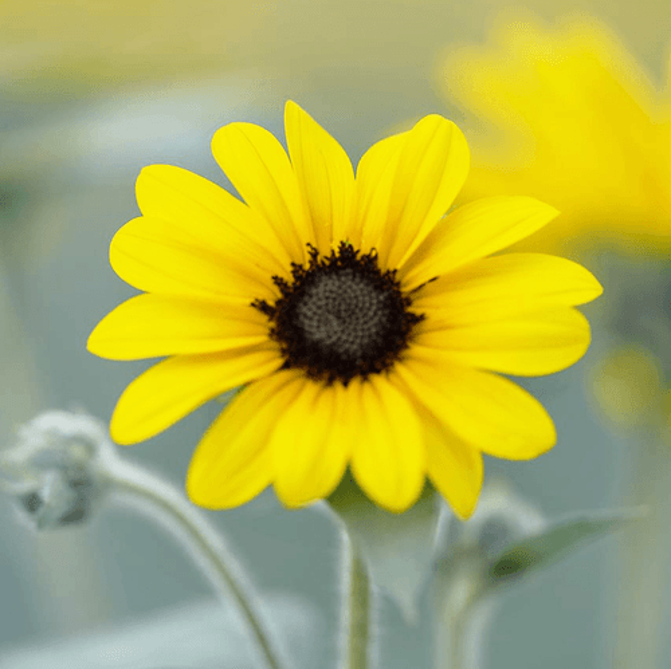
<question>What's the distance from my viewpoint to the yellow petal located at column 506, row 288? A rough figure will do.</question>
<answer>22 cm</answer>
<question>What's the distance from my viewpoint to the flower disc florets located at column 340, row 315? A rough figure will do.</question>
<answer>24 cm</answer>
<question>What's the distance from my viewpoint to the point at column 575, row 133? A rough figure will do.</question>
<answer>35 cm</answer>
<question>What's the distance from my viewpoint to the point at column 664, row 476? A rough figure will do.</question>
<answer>35 cm</answer>
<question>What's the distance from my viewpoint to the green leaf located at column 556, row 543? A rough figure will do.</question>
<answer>25 cm</answer>
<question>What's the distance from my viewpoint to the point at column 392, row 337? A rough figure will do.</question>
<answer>23 cm</answer>
